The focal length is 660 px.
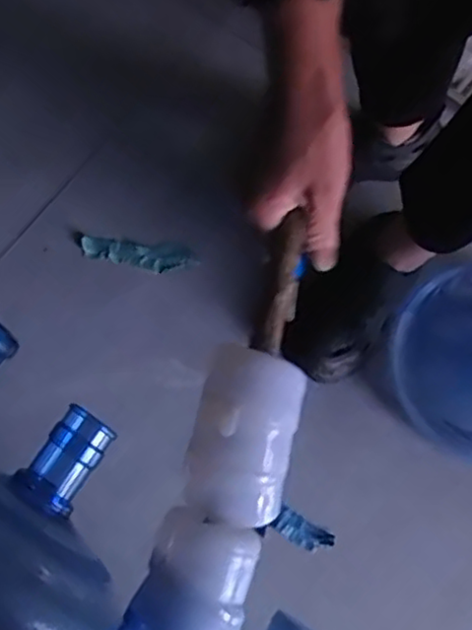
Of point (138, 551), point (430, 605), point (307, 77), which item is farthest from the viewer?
point (430, 605)

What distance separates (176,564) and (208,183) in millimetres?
655

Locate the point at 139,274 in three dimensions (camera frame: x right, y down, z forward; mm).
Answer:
(-137, -58, 916)

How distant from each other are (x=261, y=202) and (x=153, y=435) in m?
0.521

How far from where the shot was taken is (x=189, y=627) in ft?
1.199

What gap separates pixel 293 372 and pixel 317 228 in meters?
0.090

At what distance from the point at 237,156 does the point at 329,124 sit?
1.923ft

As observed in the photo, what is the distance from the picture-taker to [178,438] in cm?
86.4

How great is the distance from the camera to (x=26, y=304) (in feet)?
2.873

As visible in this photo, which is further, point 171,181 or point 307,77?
point 171,181

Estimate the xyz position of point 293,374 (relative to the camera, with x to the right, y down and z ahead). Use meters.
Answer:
(0.031, 0.033, 0.398)

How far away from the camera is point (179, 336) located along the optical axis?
908 millimetres

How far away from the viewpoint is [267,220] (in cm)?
41.6

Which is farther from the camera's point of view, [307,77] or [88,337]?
[88,337]

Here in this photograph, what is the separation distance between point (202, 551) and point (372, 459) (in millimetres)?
562

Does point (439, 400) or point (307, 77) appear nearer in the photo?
point (307, 77)

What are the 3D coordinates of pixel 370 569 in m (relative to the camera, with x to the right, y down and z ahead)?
(0.158, 0.309, 0.887)

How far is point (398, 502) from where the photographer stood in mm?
908

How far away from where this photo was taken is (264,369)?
1.284ft

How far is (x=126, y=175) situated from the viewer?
0.947 metres

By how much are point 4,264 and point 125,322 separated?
0.615 feet

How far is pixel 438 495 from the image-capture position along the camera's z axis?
0.914 metres

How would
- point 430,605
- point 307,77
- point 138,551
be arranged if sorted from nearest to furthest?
point 307,77
point 138,551
point 430,605
